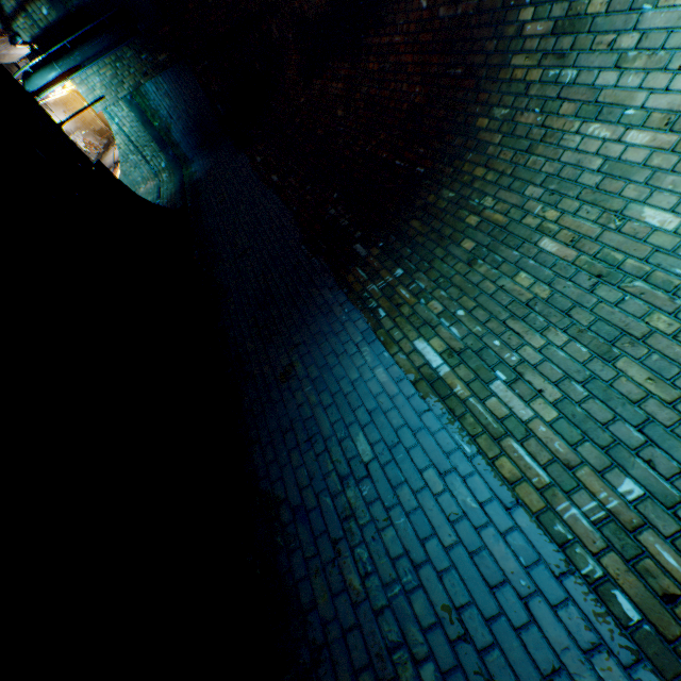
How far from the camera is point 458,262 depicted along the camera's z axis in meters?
2.81

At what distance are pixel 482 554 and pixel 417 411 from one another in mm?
846

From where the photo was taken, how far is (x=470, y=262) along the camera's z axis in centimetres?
274

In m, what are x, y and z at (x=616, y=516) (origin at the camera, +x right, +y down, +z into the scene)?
(1.24, 0.79, 1.53)

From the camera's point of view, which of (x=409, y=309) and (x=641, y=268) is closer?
(x=641, y=268)

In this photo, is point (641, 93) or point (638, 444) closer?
point (638, 444)

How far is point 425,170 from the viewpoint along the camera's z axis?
3.57 meters

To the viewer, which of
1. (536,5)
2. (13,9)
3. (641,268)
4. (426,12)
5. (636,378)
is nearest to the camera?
(636,378)

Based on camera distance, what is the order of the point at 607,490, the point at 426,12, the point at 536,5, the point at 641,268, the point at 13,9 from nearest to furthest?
the point at 607,490 → the point at 641,268 → the point at 536,5 → the point at 426,12 → the point at 13,9

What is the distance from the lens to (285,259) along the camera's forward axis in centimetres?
418

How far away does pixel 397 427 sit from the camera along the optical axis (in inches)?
88.4

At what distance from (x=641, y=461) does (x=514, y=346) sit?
852 millimetres

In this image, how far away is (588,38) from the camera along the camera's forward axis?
7.53ft

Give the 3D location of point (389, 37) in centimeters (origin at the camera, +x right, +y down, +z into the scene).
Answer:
(63, -385, 433)

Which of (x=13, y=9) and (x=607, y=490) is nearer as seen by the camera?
(x=607, y=490)

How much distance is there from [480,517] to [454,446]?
391 millimetres

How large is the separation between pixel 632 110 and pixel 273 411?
3143mm

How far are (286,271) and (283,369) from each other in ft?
4.76

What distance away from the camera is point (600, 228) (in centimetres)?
215

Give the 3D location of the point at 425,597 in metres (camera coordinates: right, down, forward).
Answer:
(0.41, 1.25, 1.65)

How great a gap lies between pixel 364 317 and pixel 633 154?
2046 mm

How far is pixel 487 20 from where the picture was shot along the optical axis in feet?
9.81

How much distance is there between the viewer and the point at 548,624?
143 centimetres
